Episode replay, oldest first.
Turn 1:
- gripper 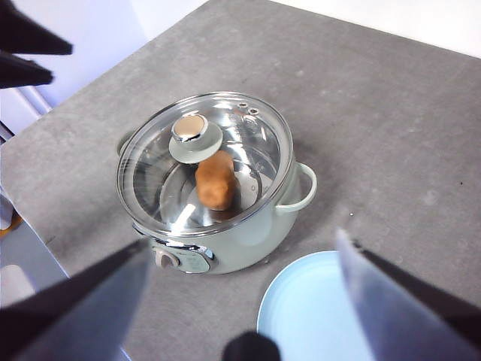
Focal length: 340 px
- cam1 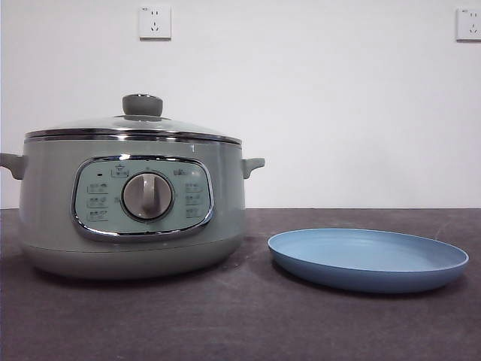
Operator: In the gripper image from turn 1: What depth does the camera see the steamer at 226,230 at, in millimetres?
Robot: 391
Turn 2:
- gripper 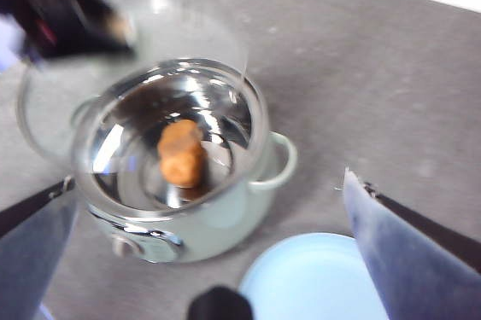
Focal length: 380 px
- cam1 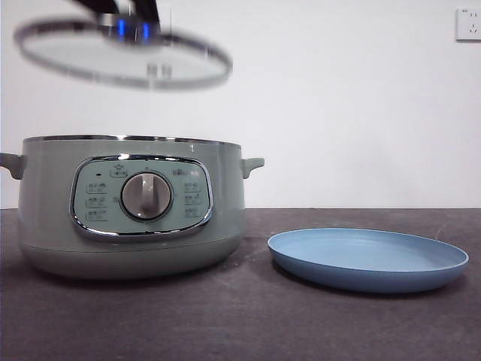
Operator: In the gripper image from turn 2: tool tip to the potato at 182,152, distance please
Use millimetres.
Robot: 339
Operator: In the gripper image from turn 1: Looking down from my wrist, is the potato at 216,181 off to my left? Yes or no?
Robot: Yes
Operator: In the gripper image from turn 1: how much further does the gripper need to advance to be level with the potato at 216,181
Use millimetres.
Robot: 317
